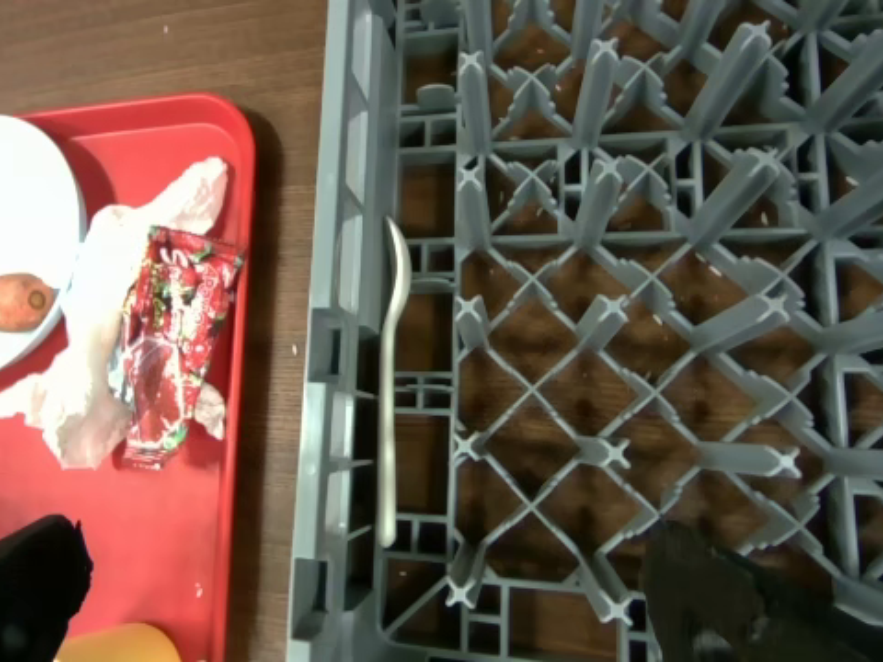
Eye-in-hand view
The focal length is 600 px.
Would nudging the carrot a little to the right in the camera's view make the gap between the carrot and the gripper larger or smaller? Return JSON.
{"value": "smaller"}
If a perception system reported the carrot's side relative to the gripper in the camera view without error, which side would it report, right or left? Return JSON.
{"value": "left"}
